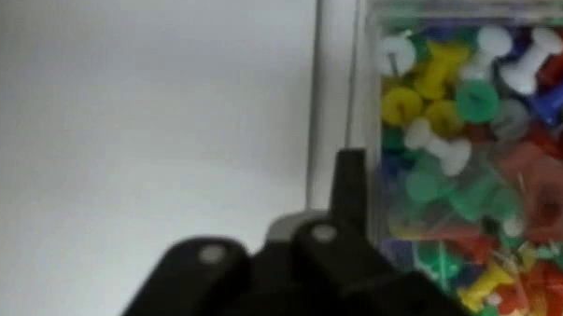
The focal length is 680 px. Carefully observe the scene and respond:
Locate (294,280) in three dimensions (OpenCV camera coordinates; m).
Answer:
(0.002, 0.021, 0.119)

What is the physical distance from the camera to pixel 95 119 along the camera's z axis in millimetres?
198

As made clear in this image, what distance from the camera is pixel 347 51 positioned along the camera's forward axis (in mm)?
180

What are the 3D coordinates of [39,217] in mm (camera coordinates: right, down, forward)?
(-69, 17, 213)

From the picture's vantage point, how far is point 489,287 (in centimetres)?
15.4

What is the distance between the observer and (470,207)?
15.1cm

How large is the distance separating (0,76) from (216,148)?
6.1 cm

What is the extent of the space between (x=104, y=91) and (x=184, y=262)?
9.2cm

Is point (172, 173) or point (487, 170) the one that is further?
point (172, 173)

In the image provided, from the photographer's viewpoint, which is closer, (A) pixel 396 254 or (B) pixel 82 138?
(A) pixel 396 254

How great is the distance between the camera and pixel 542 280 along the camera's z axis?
0.153 m

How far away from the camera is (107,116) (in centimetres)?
19.7

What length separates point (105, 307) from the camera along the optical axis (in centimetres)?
22.1

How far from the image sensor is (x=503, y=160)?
149 mm

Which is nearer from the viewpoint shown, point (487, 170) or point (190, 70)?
point (487, 170)

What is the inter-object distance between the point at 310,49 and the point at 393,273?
0.292 ft

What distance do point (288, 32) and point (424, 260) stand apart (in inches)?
2.71
